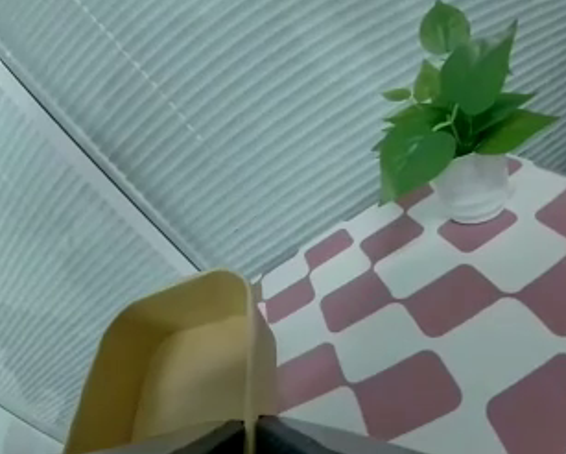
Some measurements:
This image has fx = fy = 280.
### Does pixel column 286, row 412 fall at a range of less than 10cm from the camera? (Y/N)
N

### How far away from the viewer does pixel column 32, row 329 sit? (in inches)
20.8in

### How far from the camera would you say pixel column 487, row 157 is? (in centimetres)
24.7cm

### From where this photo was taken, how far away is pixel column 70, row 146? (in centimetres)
38.7cm

